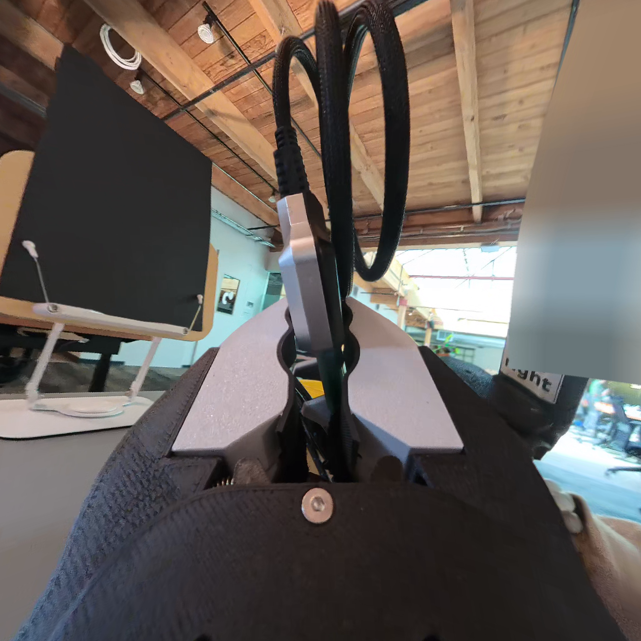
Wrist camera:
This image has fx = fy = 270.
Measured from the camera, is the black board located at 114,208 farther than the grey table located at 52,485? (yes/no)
Yes.
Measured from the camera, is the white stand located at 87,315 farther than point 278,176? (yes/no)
Yes.
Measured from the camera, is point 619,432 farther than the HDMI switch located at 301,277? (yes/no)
Yes.
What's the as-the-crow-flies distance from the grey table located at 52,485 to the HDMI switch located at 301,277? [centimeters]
Roughly 35.2 cm.
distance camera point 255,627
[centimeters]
Approximately 3.7 cm.
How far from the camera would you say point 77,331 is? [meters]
About 1.349 m.
